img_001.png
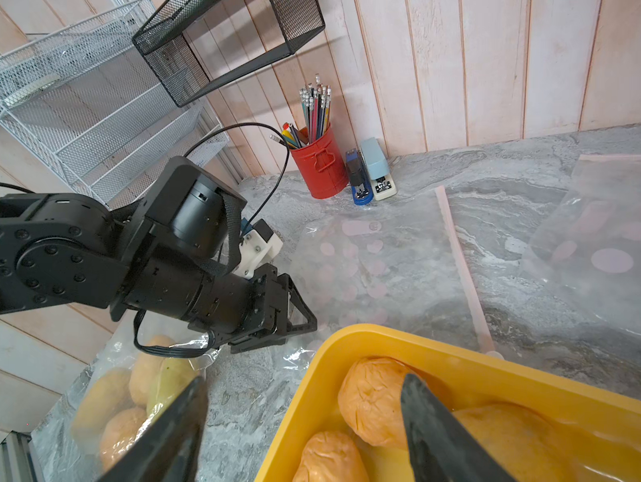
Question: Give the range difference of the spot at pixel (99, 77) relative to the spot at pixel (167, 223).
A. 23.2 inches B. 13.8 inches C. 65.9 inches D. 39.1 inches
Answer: B.

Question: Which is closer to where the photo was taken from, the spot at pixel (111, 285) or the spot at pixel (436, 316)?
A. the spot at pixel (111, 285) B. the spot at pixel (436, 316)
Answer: A.

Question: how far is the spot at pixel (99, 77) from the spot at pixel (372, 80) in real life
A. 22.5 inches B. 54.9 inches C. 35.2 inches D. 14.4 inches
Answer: A.

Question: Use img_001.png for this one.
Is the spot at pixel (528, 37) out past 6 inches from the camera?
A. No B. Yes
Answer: B.

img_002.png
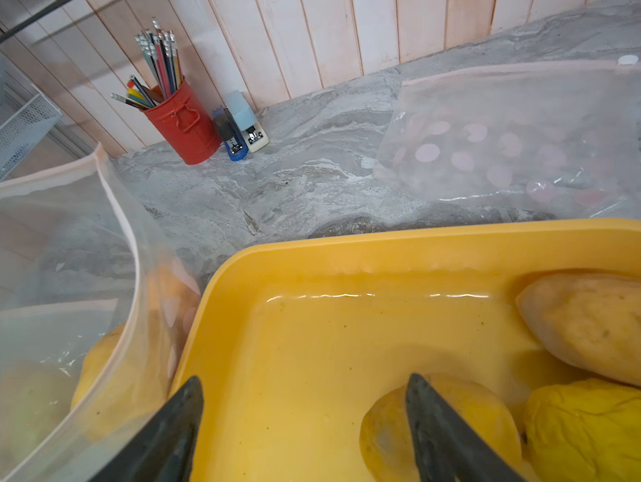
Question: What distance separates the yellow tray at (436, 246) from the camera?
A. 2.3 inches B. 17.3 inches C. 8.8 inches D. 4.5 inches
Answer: C.

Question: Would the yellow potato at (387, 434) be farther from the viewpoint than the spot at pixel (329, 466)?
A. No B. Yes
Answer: A.

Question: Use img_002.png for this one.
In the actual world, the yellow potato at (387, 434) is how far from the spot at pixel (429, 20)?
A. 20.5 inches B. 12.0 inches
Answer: A.

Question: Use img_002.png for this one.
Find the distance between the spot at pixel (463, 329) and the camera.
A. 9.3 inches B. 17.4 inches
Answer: A.

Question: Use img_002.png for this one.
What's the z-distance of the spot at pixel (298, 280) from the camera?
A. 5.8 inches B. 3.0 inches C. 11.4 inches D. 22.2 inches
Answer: C.

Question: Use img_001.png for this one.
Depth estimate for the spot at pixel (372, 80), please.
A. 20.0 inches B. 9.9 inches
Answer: A.

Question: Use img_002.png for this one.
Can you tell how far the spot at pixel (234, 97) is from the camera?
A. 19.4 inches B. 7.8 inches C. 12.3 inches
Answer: A.

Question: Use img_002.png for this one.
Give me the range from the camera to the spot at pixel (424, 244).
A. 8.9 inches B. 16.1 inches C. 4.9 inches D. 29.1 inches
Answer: A.

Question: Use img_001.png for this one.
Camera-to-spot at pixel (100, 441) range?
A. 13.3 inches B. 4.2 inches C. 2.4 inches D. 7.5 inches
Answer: A.

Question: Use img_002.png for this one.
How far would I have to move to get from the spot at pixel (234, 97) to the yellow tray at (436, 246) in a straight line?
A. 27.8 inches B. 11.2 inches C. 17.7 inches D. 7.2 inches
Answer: C.

